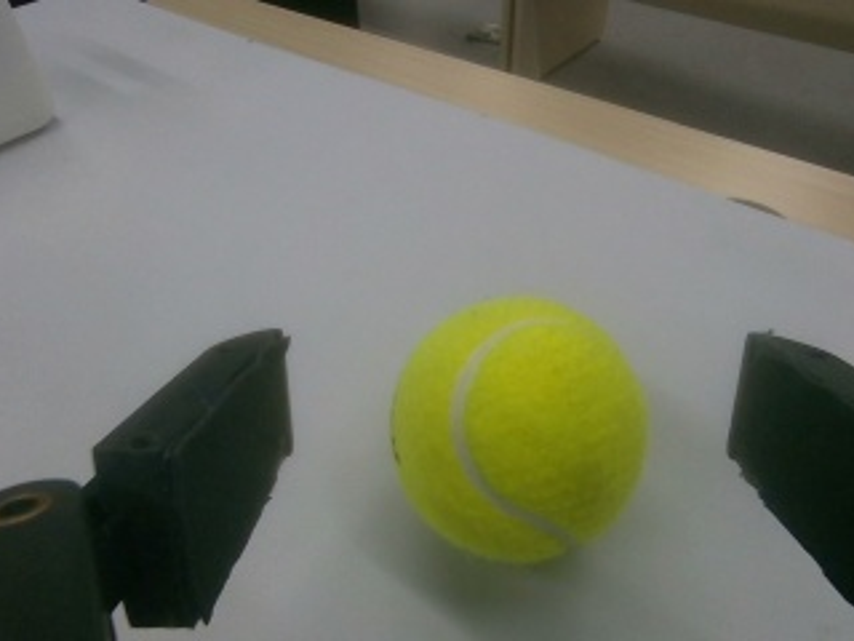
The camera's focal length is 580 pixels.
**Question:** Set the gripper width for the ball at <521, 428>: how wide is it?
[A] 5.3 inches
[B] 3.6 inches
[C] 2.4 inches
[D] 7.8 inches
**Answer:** C

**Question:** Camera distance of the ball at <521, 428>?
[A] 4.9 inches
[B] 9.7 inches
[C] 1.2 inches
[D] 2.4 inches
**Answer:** A

